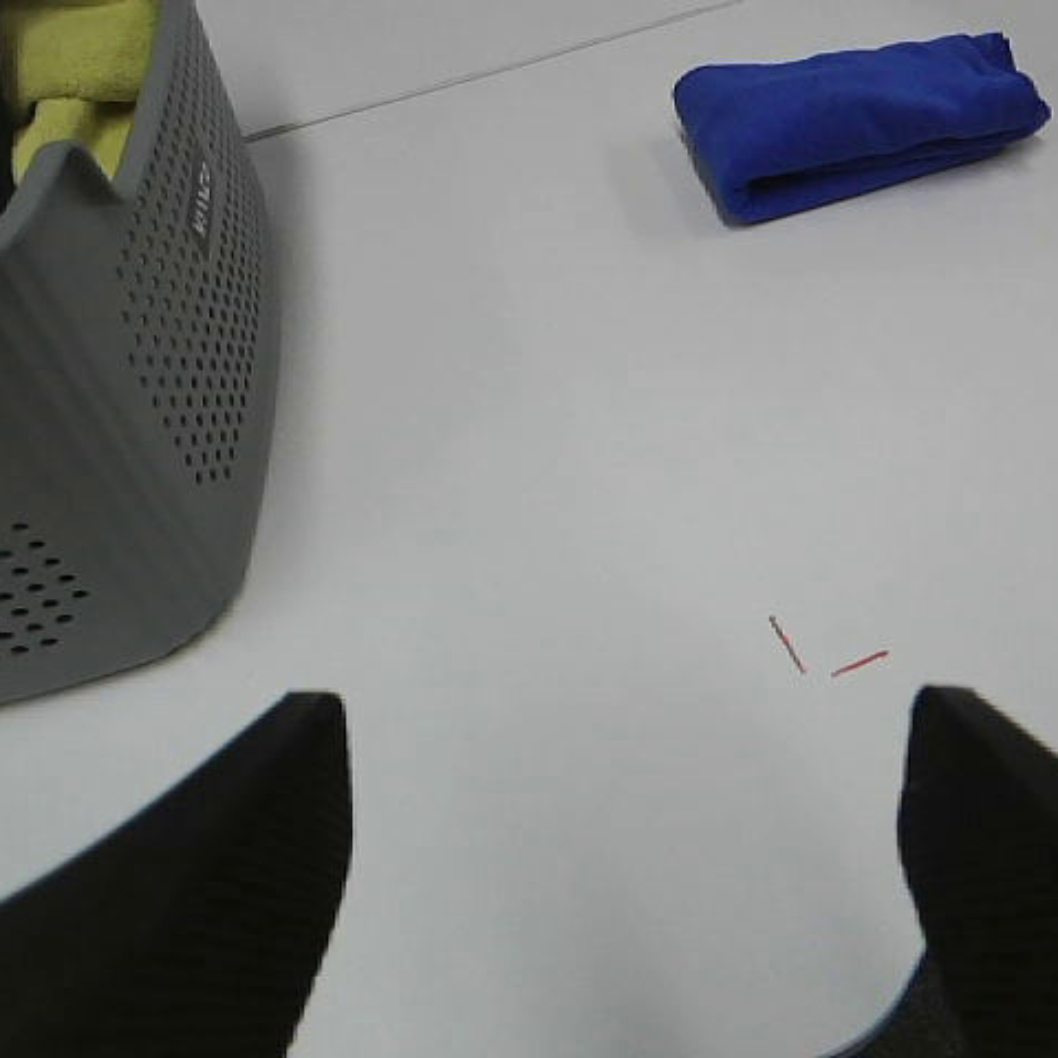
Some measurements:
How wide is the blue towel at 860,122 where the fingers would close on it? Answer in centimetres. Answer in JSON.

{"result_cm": 7.3}

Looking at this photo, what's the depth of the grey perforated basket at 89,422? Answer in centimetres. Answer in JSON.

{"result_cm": 34.0}

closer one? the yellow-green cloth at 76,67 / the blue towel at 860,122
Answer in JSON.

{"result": "yellow-green cloth"}

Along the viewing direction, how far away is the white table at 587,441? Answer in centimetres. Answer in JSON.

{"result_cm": 49.2}

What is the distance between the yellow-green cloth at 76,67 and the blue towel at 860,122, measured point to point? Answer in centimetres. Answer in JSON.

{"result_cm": 36.4}

